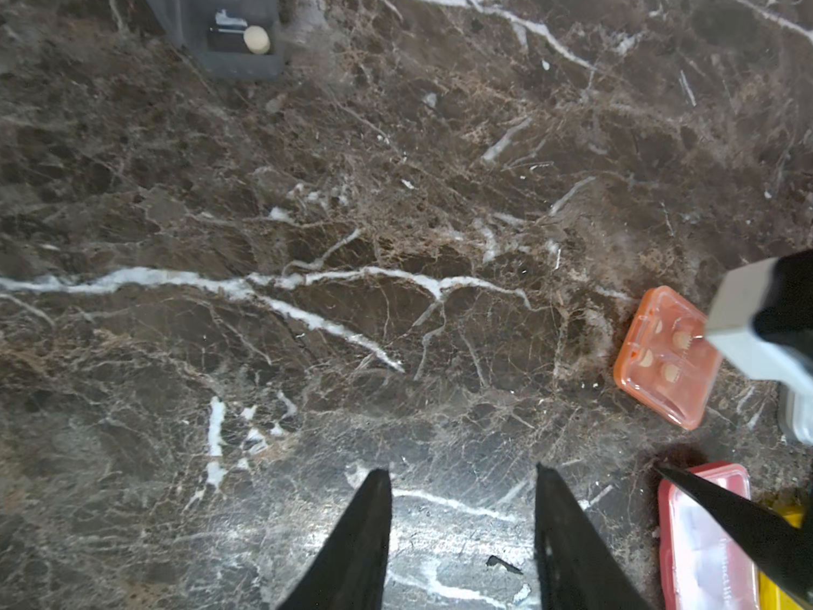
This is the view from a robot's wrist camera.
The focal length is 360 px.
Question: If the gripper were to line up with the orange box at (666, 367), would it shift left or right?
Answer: right

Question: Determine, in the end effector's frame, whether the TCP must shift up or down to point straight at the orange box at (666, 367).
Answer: down

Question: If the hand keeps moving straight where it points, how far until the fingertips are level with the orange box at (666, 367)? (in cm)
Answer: 12.3

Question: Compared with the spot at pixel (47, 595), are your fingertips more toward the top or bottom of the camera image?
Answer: top

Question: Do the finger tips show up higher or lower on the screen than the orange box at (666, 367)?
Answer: lower

